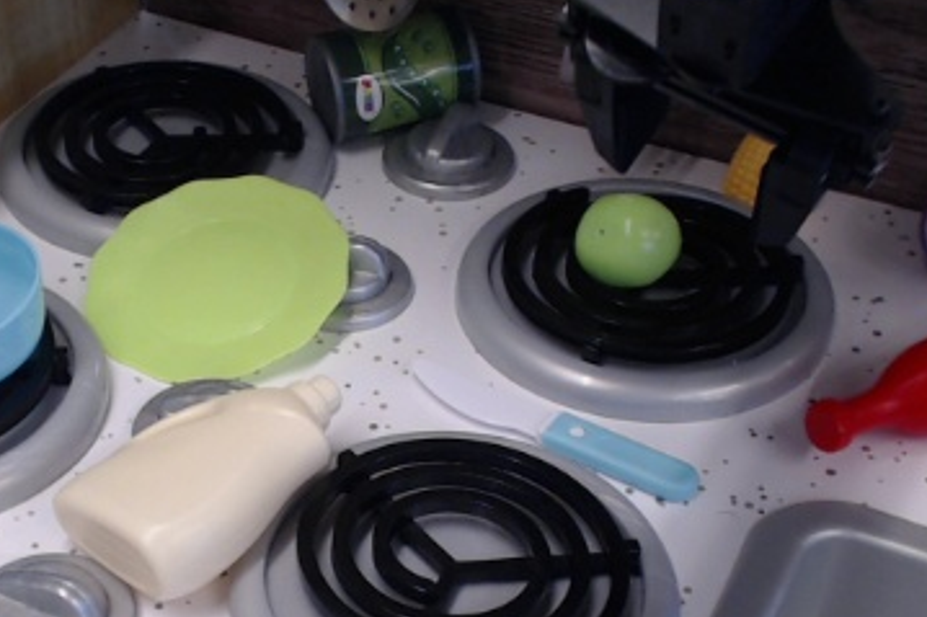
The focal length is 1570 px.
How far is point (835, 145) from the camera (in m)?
0.423
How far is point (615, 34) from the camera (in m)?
0.445
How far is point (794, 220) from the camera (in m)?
0.453
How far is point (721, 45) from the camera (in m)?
0.406
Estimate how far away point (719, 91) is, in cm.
42.3
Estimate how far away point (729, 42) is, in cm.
40.3
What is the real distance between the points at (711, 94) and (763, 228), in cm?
4.9
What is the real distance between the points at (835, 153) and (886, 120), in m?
0.018
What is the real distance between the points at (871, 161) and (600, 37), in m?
0.083
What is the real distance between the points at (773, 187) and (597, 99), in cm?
5.9
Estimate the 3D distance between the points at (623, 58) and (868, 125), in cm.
7.5
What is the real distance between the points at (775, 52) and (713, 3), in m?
0.048
